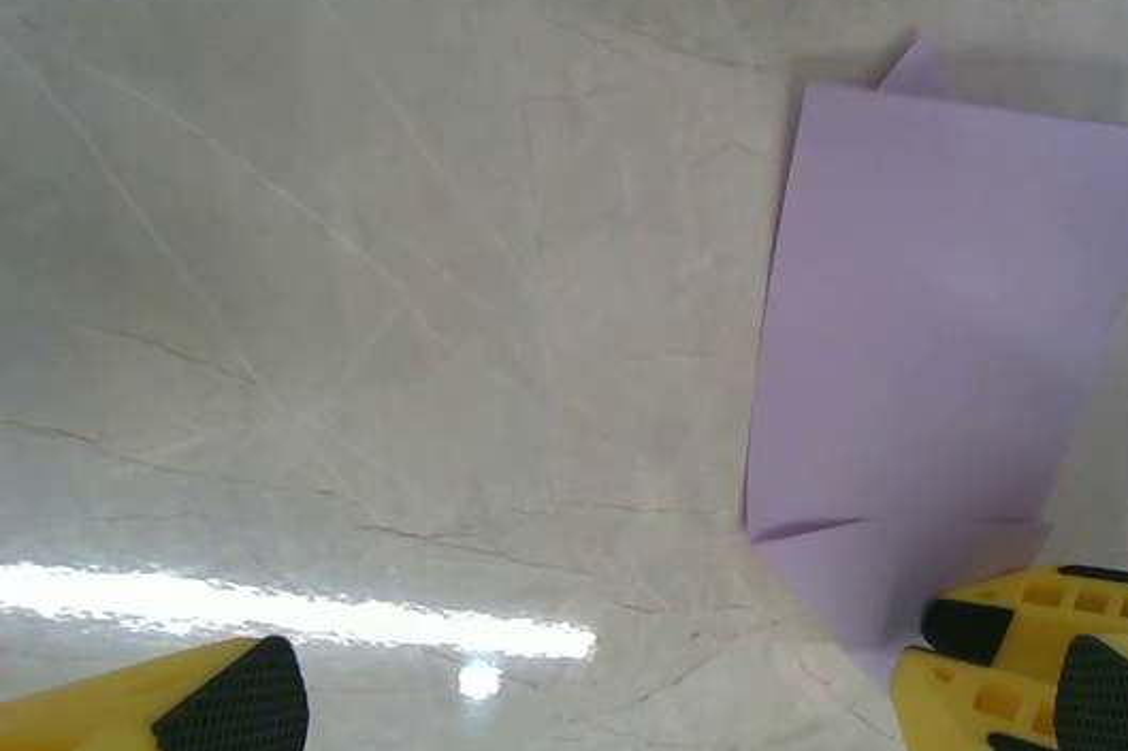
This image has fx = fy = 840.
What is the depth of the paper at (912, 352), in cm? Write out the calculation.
Physical size ≈ 13.0 cm
Edge pixels: (819, 615), (999, 108)
Size in pixels = √((999 − 819)² + (615 − 108)²) = 538 px
Distance = focal length × physical size ÷ size in pixels = 840 × 13.0 ÷ 538 = 20.3 cm
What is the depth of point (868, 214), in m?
0.182
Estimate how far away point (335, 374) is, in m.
0.137
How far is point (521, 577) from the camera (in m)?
0.166
